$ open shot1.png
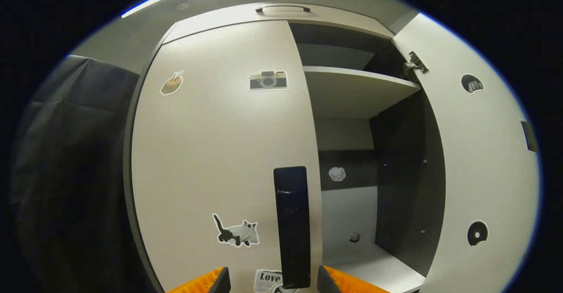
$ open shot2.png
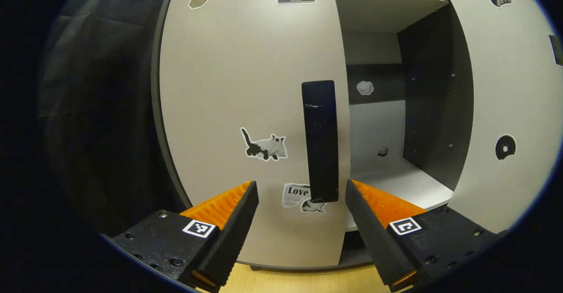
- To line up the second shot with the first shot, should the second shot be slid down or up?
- Down.
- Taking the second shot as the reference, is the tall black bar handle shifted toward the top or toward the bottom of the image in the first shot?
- Toward the bottom.
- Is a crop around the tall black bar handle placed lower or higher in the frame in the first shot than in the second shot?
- Lower.
